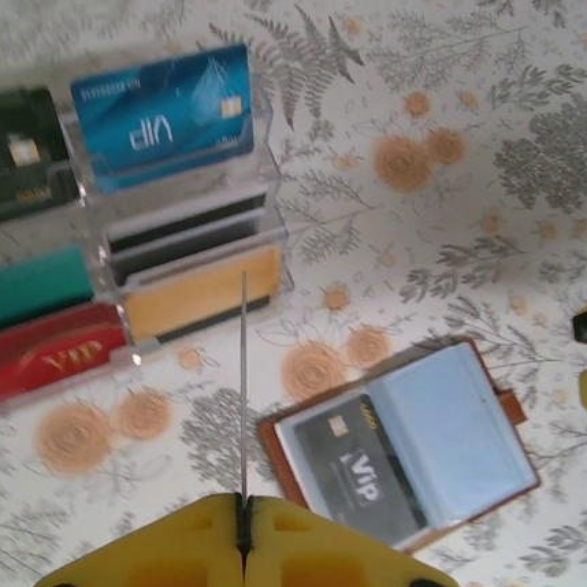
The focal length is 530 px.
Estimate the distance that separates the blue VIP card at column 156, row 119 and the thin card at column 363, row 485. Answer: 9.0 inches
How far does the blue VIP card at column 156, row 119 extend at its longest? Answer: 3.3 inches
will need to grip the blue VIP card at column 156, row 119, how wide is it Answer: 2.0 inches
